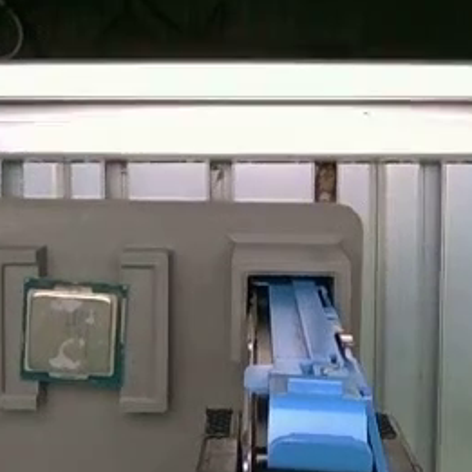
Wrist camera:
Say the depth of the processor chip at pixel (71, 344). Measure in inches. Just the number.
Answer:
10.1
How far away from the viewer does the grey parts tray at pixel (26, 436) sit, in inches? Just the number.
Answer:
10.7
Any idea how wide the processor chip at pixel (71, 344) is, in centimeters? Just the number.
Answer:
3.4
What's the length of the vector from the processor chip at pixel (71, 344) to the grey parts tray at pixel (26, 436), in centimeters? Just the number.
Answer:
4.7
